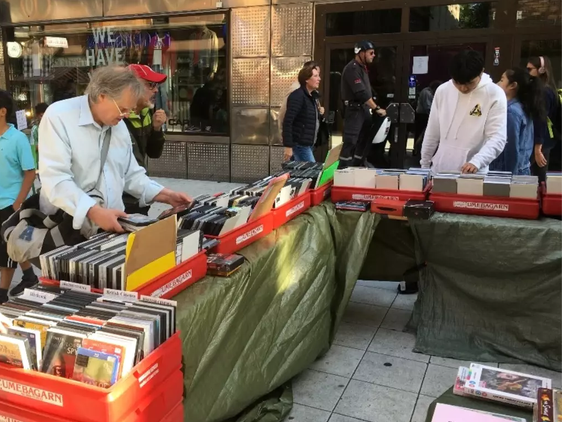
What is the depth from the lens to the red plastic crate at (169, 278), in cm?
231.8
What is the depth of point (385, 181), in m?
3.721
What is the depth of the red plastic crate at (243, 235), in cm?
290.8
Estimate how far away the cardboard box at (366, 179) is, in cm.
378.5
